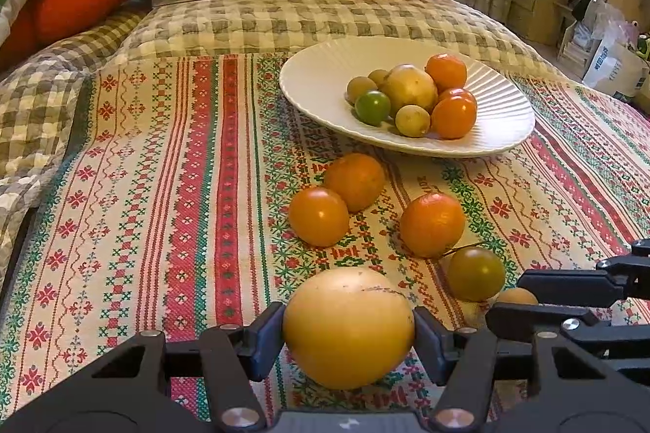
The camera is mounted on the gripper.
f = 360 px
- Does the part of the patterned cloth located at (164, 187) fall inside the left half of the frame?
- yes
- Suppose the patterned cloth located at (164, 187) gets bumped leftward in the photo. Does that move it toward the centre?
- no
